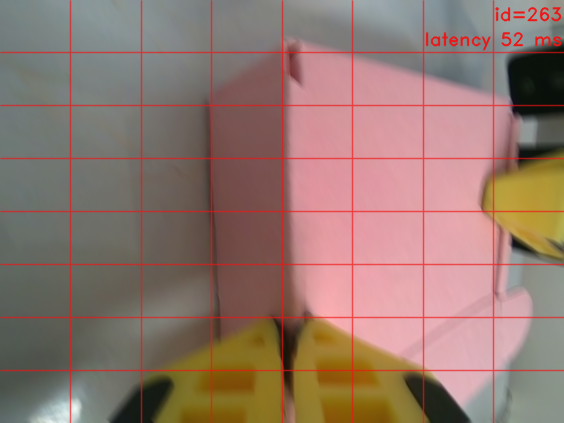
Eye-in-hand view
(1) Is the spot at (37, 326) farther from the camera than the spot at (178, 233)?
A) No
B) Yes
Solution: A
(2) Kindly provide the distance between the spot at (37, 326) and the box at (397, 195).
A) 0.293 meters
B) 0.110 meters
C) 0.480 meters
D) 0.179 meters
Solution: B
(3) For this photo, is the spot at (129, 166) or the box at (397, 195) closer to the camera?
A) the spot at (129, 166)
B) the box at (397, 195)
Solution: A
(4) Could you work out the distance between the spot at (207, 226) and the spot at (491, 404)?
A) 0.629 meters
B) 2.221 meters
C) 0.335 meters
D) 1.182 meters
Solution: A
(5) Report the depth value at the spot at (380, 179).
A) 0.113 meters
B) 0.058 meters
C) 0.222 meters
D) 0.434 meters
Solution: A
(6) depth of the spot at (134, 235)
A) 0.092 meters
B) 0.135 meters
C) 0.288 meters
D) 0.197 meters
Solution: A
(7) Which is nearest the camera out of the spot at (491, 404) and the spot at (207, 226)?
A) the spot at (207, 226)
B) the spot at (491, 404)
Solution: A
